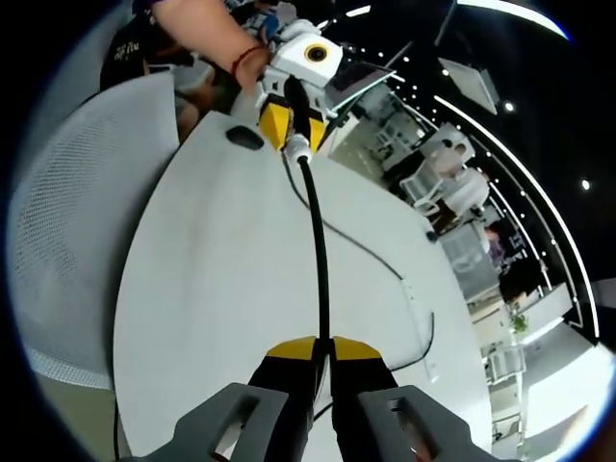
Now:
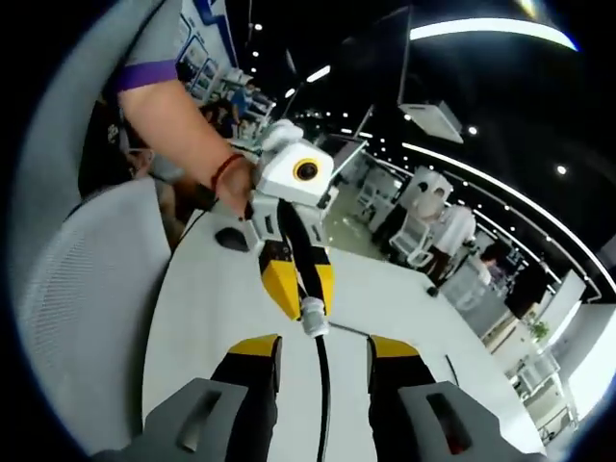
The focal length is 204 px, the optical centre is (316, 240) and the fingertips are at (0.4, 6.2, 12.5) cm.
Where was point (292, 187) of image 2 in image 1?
[301, 65]
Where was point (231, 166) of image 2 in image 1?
[251, 54]
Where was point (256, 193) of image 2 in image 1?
[269, 67]
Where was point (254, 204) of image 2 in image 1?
[266, 73]
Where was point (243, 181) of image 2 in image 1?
[259, 63]
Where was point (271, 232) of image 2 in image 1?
[276, 90]
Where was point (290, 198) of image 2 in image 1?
[299, 75]
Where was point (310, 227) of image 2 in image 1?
[312, 98]
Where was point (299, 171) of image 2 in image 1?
[310, 53]
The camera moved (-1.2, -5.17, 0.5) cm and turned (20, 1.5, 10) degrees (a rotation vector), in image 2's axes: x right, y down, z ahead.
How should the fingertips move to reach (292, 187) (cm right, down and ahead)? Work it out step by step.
Same point in image 1: (301, 65)
Lens distortion: too large to triangulate
Depth by eye ≈ 21.3 cm
Right of the camera ≈ -2.6 cm
Down from the camera ≈ -5.7 cm
Offset = (right, down, depth) − fingertips = (-2.6, -5.7, 21.3) − (0.4, 6.2, 12.5) = (-3.0, -11.9, 8.8) cm
Between the fingers? no
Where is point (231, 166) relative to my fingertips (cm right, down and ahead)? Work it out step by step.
Same point in image 1: (251, 54)
Lens distortion: too large to triangulate
Depth by eye ≈ 23.4 cm
Right of the camera ≈ -10.9 cm
Down from the camera ≈ -9.4 cm
Offset = (right, down, depth) − fingertips = (-10.9, -9.4, 23.4) − (0.4, 6.2, 12.5) = (-11.3, -15.6, 10.9) cm
Between the fingers? no
